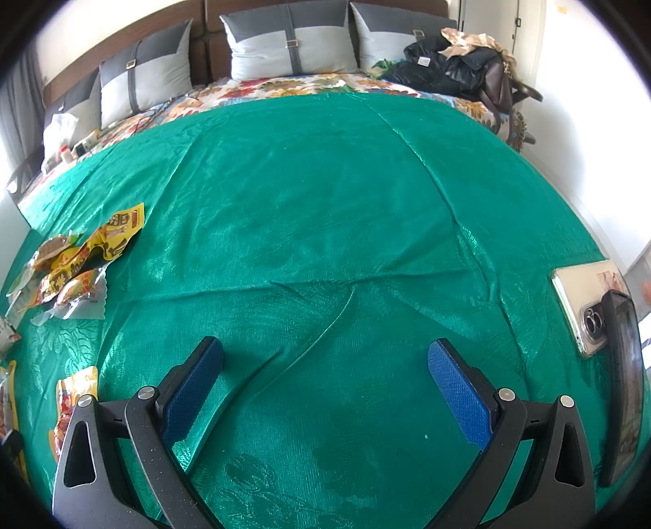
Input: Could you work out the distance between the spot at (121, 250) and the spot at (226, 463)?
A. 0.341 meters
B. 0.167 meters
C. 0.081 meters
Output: B. 0.167 meters
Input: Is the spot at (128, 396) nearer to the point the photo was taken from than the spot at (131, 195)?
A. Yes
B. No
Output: A. Yes
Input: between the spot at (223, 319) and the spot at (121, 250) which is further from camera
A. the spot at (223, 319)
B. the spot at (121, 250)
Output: B. the spot at (121, 250)
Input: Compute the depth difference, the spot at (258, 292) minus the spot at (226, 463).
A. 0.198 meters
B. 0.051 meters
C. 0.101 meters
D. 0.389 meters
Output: B. 0.051 meters
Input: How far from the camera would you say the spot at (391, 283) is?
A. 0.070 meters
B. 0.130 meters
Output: B. 0.130 meters
